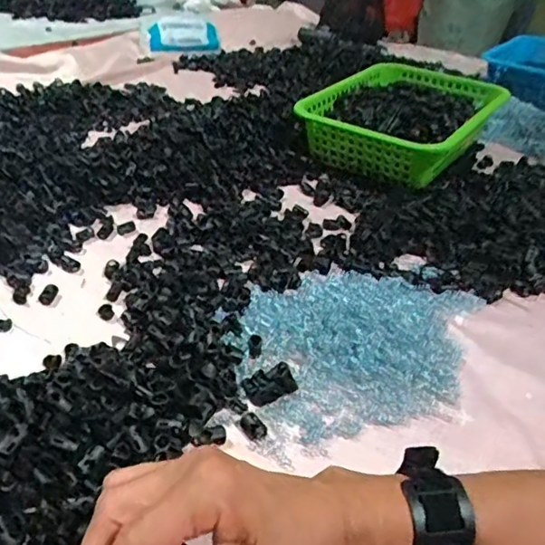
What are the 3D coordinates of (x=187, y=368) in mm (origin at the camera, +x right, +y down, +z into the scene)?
(-65, 73, 438)

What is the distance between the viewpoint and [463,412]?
0.447 m

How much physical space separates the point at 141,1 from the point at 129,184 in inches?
37.44

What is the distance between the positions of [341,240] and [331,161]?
0.547 feet

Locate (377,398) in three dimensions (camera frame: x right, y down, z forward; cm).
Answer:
(8.3, 9.9, 44.7)

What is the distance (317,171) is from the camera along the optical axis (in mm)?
752

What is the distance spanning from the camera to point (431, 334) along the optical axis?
1.653 ft

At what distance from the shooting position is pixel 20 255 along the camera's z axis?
558 millimetres

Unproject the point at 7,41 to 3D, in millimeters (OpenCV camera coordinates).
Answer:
(-518, -453, 1115)

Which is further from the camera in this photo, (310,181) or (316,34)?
(316,34)

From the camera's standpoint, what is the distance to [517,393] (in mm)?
464

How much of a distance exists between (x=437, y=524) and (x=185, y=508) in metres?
0.140

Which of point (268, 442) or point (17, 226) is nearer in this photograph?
point (268, 442)

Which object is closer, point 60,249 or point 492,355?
point 492,355

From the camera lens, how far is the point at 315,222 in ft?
2.163

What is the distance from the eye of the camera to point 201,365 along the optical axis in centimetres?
44.3

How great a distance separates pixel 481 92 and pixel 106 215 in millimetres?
560

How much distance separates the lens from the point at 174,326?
474mm

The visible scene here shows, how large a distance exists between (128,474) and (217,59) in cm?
94.9

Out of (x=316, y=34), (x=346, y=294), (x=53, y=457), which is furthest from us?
(x=316, y=34)

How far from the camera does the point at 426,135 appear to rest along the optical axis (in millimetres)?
762

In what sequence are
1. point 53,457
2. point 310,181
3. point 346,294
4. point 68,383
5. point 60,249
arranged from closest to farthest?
point 53,457 < point 68,383 < point 346,294 < point 60,249 < point 310,181

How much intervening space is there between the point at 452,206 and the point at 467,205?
0.018 metres
